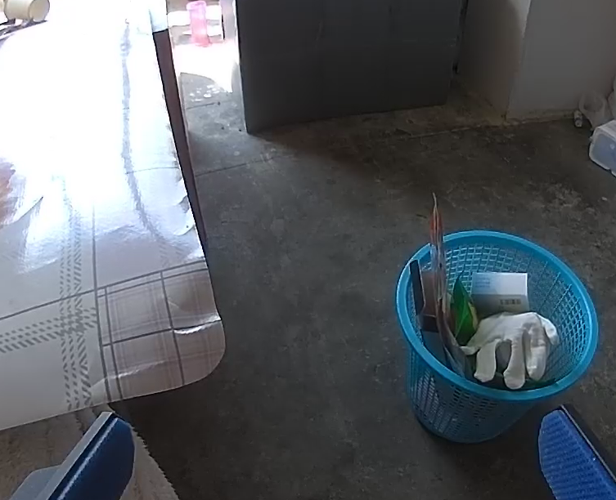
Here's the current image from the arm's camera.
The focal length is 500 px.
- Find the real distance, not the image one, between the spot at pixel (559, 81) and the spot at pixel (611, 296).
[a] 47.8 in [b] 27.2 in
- b
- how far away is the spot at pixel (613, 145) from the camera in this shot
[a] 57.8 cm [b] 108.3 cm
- b
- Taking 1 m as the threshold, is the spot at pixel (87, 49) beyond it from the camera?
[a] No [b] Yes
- a
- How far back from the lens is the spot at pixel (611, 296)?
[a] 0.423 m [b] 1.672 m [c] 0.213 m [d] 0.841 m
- d
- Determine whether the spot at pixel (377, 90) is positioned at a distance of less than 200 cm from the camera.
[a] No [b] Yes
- b
